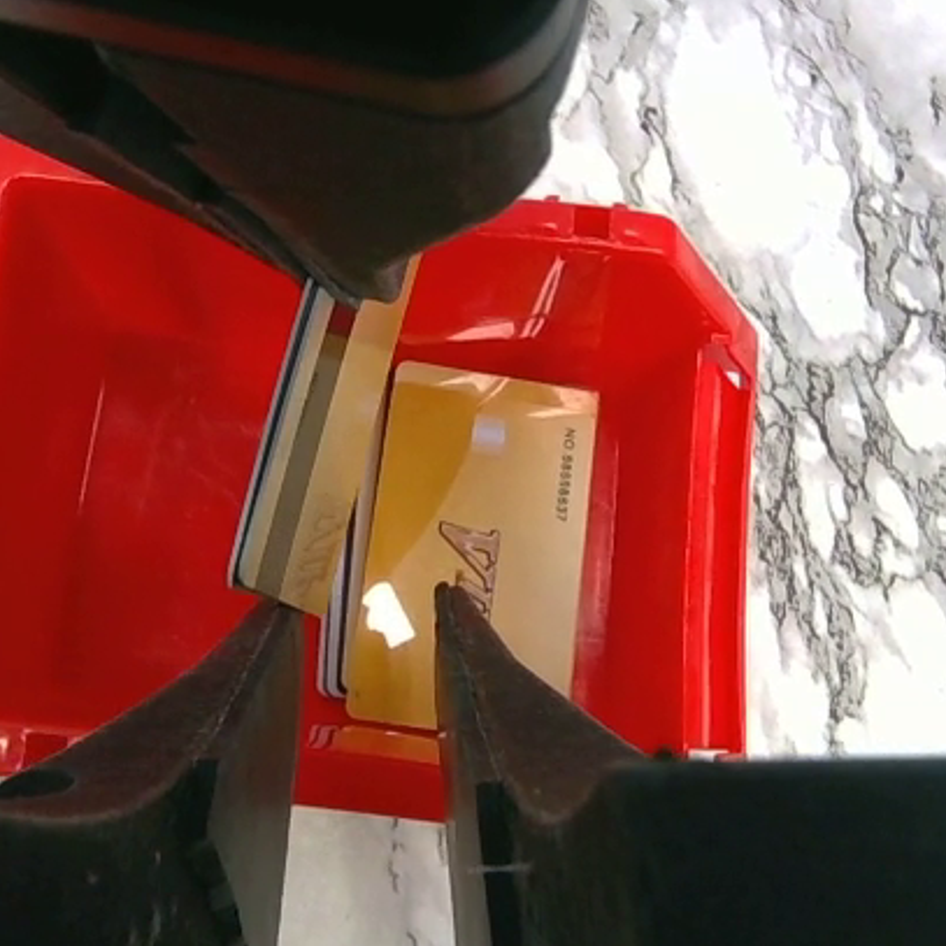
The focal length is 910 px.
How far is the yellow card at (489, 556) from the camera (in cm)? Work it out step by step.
True size ≈ 5.3 cm
Edges: (371, 538), (580, 571)
Size in pixels = √((580 - 371)² + (571 - 538)²) = 212 px
Distance = focal length × true size / size in pixels = 910 × 5.3 / 212 = 22.8 cm
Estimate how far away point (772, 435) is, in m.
0.260
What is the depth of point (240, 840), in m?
0.093
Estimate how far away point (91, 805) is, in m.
0.067
